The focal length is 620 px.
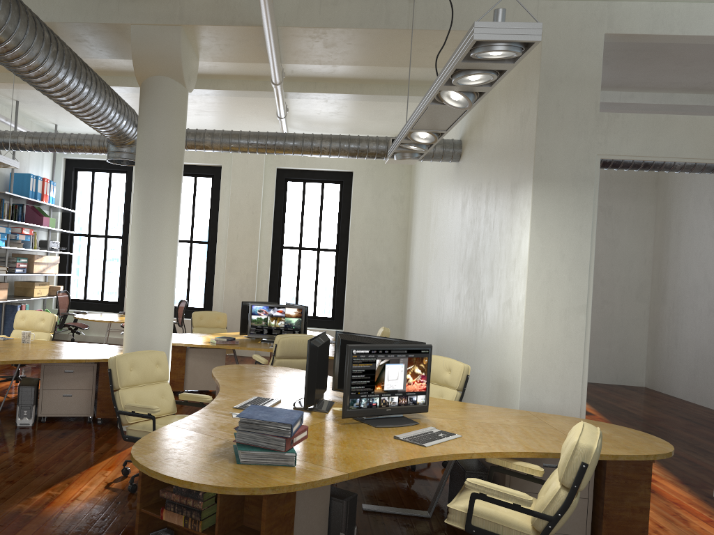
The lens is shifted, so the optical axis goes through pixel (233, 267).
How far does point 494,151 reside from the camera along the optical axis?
23.0 feet

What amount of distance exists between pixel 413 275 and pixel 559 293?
5912 mm

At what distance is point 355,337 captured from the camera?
5107mm

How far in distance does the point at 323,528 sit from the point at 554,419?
7.73 feet

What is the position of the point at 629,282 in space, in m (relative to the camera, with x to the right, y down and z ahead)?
(7.76, 0.29, 12.10)

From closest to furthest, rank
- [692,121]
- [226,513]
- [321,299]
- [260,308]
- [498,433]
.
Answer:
1. [226,513]
2. [498,433]
3. [692,121]
4. [260,308]
5. [321,299]

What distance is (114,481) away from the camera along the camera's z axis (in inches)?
195

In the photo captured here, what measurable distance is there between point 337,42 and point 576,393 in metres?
4.08

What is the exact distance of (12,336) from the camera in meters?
8.37

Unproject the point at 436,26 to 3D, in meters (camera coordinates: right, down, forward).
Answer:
(1.91, -2.27, 5.83)

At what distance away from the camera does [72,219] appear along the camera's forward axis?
13716 millimetres

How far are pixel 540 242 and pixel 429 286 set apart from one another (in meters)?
4.45

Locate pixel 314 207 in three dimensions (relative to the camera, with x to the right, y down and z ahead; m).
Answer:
(2.70, -2.00, 20.51)

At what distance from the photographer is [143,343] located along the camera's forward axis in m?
6.40

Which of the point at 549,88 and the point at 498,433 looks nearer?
the point at 498,433

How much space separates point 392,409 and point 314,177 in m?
9.08

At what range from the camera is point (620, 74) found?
24.7ft

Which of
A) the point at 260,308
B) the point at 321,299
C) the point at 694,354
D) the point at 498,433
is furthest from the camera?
the point at 321,299

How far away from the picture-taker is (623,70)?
740 centimetres

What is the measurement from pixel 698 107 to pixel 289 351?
20.8 feet

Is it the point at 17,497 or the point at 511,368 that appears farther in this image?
the point at 511,368

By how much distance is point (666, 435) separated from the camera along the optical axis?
7.89 meters

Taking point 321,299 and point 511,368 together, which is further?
point 321,299
